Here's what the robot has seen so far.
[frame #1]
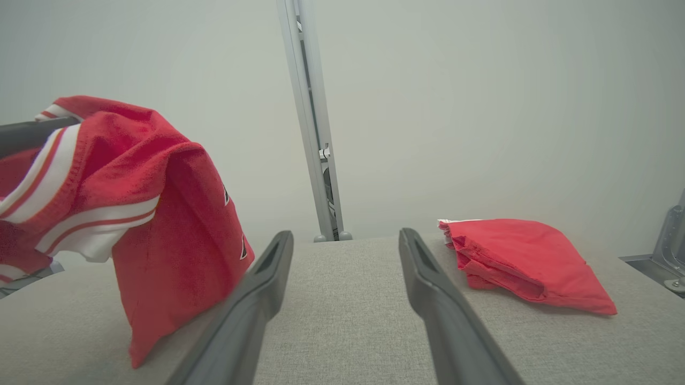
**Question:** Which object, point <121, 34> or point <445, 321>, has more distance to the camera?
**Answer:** point <121, 34>

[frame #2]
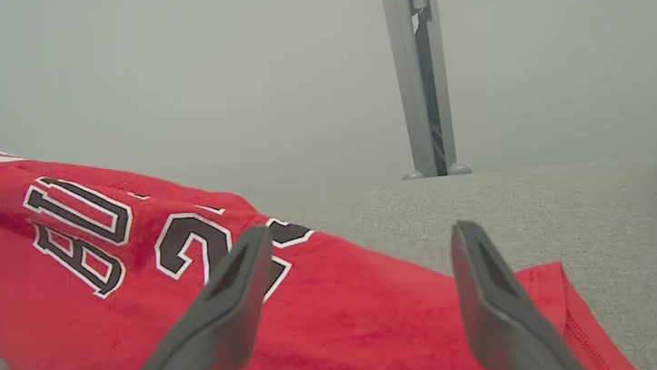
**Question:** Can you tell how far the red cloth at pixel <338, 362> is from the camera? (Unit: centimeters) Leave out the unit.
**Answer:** 20.1

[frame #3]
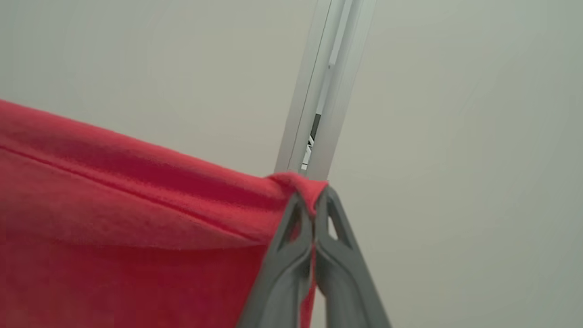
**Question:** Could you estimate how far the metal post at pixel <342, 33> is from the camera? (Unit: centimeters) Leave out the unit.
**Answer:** 44.9

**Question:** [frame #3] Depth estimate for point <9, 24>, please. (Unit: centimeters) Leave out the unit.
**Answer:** 52.7

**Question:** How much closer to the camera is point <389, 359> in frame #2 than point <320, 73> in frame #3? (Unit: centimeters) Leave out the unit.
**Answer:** 26.3

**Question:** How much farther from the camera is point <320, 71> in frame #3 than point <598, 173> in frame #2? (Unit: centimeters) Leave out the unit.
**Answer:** 9.9

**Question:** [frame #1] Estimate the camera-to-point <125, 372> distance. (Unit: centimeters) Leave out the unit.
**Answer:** 25.2

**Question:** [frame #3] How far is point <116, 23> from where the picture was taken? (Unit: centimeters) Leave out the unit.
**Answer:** 50.2

